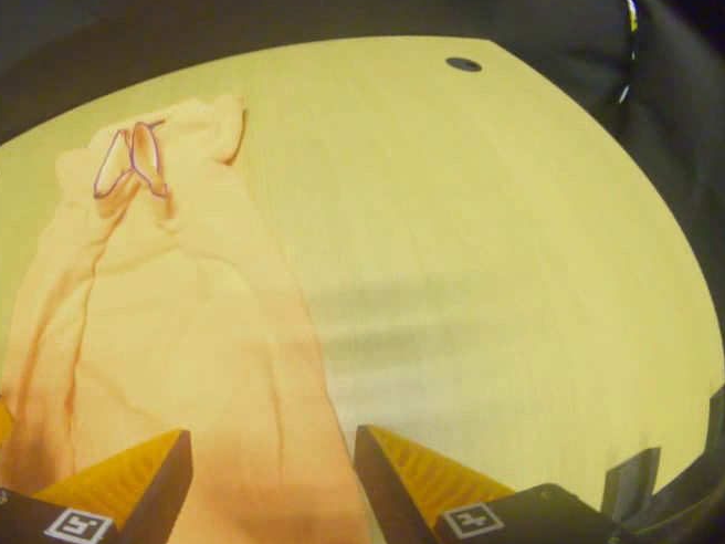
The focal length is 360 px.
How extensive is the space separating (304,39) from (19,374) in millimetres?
671

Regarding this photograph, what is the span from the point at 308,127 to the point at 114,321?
29.6 cm

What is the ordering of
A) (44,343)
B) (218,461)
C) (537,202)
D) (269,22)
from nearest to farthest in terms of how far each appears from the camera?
(218,461) < (44,343) < (537,202) < (269,22)

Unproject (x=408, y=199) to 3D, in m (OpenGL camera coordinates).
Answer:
(0.042, 0.070, -0.298)

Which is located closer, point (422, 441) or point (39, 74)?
point (422, 441)

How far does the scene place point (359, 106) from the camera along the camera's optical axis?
38.0cm

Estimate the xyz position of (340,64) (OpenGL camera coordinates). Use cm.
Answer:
(-0.8, 35.2, -44.9)

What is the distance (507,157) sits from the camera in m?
0.333

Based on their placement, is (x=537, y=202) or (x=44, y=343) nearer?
(x=44, y=343)

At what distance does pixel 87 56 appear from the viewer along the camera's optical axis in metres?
0.347

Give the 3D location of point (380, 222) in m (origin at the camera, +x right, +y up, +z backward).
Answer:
(0.016, 0.045, -0.284)

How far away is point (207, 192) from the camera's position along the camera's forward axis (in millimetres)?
296

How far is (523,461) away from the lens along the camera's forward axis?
18.6 cm

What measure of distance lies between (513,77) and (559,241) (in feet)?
1.179

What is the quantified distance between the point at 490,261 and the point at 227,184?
0.793 ft

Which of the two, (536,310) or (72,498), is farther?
(536,310)

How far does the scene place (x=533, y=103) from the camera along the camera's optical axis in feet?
1.319

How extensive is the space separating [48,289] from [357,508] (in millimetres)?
342

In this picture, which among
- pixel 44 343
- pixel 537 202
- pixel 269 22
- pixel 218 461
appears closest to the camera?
pixel 218 461

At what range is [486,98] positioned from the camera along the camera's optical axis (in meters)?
0.398

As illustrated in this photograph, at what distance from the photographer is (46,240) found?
0.271 m

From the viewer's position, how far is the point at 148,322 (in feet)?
0.752

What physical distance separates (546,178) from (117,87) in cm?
68.3
